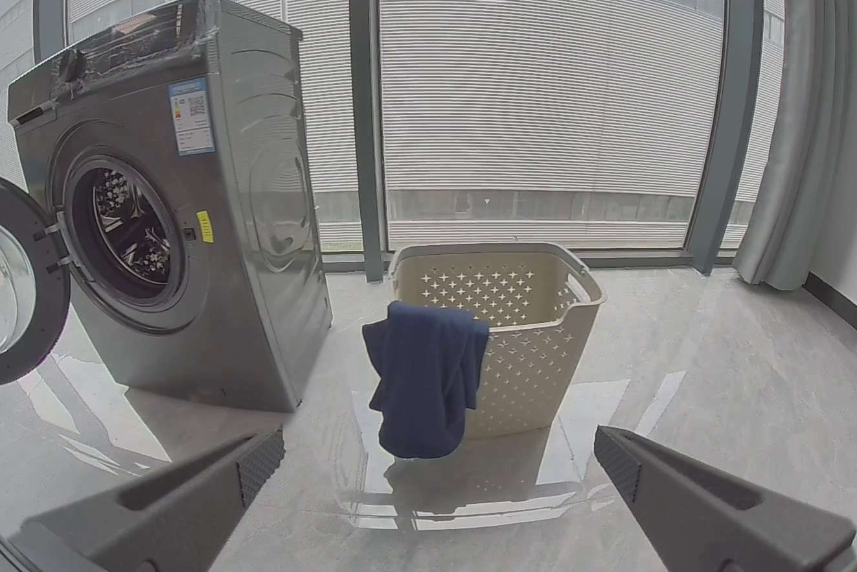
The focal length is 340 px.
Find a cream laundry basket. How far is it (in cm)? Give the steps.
Location: (535, 293)
Opposite edges: (496, 243), (504, 433)
Span in pixels = sqrt((504 - 496)**2 + (433 - 243)**2) = 190 px
True span ~ 41.2 cm
Distance = focal length * true span / span in pixels = 340 * 41.2 / 190 = 73.7 cm
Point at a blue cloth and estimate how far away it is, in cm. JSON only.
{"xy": [427, 352], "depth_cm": 49.1}
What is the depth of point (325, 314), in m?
0.959
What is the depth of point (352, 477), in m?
0.587
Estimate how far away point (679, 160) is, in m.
1.228
